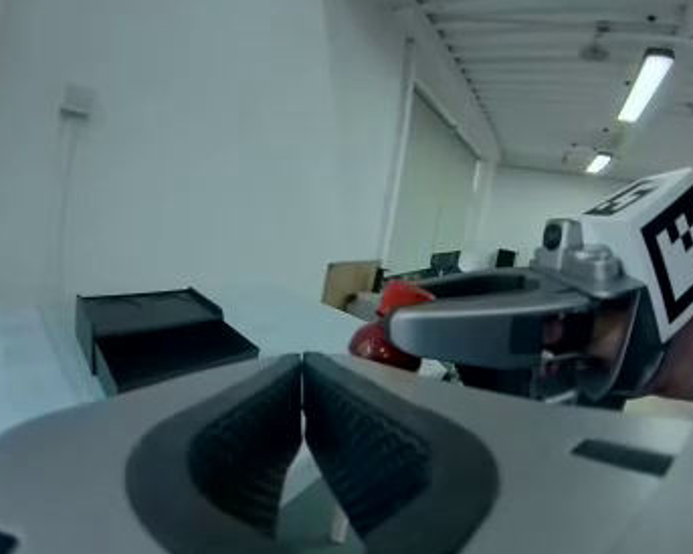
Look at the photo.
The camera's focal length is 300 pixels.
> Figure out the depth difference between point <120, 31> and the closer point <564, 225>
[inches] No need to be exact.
By about 15 inches.
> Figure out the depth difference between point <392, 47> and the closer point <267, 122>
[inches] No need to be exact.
By about 23 inches.
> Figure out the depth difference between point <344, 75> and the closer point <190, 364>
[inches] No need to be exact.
By about 36 inches.
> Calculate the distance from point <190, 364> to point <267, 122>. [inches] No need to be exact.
It's about 40 inches.
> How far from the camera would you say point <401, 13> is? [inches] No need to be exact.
About 60 inches from the camera.
